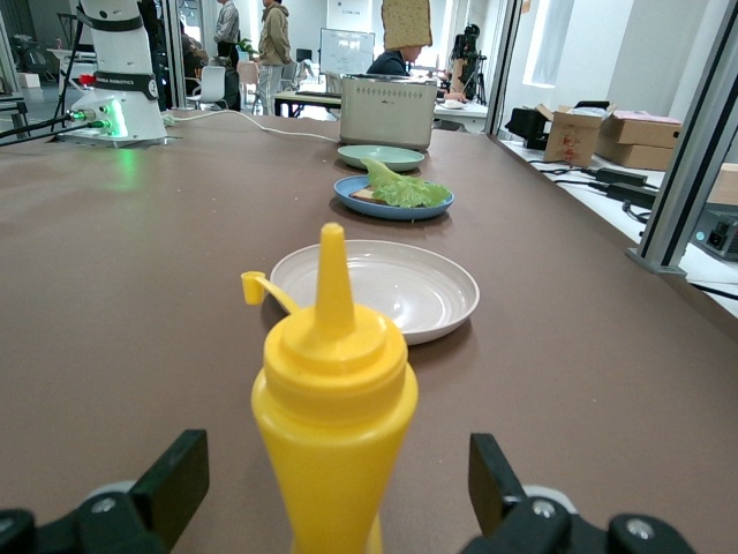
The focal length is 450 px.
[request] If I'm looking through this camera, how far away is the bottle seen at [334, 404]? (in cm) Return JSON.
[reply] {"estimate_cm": 10.7}
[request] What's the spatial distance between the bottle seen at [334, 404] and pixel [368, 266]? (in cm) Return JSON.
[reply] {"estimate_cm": 39.3}
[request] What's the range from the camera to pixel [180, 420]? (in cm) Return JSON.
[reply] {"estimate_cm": 28.2}
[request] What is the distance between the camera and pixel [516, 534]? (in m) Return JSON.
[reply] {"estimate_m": 0.095}
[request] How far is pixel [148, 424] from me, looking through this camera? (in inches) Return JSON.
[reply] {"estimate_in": 10.9}
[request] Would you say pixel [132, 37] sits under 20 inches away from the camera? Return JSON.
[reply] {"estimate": false}
